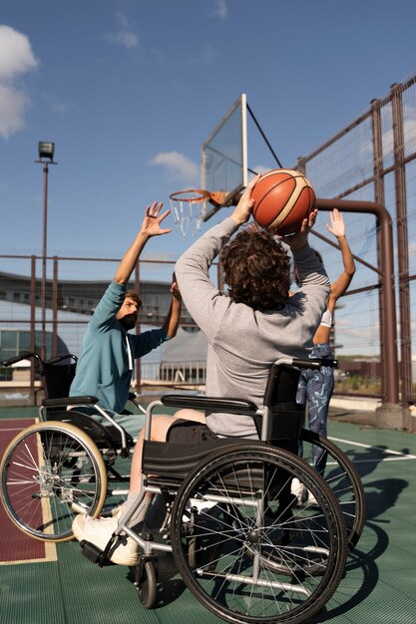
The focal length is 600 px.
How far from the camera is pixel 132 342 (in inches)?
145

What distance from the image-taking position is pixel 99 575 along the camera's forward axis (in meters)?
2.75

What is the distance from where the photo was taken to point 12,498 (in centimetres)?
388

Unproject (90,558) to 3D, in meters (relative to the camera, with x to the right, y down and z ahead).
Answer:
(-0.49, 1.03, 2.49)

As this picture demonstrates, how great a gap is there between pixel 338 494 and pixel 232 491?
2400mm

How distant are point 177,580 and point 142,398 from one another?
9952mm

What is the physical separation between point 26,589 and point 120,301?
1429 millimetres

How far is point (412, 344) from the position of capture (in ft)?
27.3

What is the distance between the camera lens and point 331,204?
28.2 ft

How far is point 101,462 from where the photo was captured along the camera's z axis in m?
2.88

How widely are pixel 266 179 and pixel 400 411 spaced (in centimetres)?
665

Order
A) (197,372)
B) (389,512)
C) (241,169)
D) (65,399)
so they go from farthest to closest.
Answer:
1. (197,372)
2. (241,169)
3. (389,512)
4. (65,399)

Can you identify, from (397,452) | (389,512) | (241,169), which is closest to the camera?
(389,512)

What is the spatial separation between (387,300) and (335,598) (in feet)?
21.8

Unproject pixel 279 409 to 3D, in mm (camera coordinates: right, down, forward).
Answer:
(272, 368, 2264)

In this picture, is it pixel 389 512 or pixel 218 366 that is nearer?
pixel 218 366

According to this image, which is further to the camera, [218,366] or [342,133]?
[342,133]

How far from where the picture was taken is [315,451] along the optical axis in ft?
11.9

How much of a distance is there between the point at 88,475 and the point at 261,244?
1640mm

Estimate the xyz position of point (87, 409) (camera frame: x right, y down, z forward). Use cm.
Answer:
(-67, 54, 333)

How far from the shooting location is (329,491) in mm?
2010

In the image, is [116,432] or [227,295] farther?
[116,432]

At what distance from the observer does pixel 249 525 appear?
225cm
